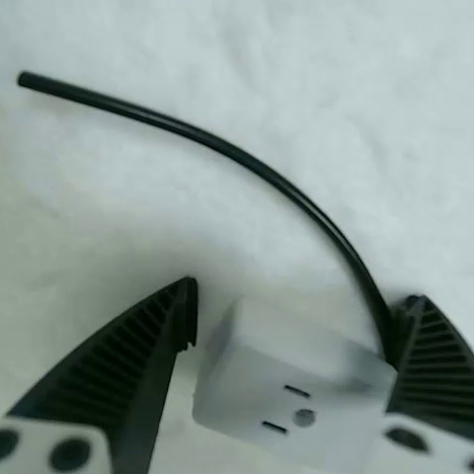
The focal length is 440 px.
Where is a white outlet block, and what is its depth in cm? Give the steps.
Position in the image: (289, 387)
Opposite edges: (271, 452), (318, 323)
Span in pixels = √((318 - 271)² + (452 - 323)²) = 137 px
Physical span ≈ 3.5 cm
Depth = focal length × physical span / span in pixels = 440 × 3.5 / 137 = 11.2 cm
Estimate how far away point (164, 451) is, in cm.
14.6
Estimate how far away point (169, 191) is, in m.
0.114
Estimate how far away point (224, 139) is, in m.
0.107
